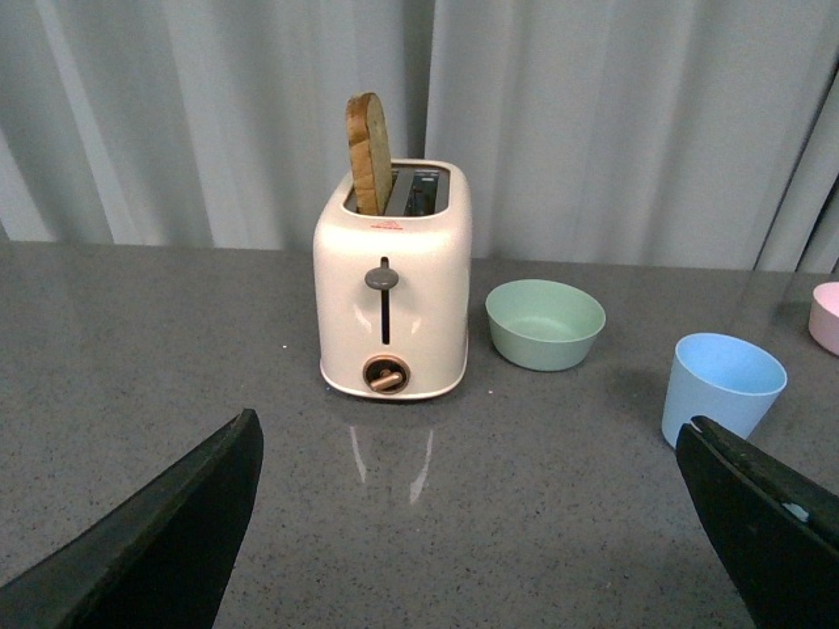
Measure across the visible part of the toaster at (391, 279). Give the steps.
Real size ≈ 12.1 cm
Endpoints: (315, 279), (468, 279)
Apparent size = 468 − 315 = 153 px
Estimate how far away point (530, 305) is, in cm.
58.9
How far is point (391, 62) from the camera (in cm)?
58.4
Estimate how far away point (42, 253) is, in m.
0.732
